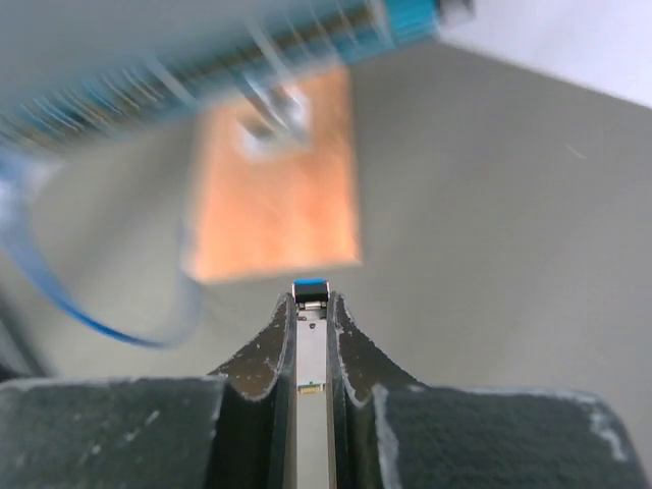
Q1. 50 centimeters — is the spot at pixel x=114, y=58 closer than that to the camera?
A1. Yes

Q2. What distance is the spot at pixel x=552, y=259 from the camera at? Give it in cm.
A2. 42.4 centimeters

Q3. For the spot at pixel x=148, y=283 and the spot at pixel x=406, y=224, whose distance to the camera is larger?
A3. The spot at pixel x=148, y=283

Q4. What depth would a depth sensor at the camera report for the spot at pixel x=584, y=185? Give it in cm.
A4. 44.4 centimeters

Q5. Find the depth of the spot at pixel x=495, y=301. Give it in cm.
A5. 42.6 centimeters

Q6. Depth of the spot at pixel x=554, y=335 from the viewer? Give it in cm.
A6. 39.4 centimeters

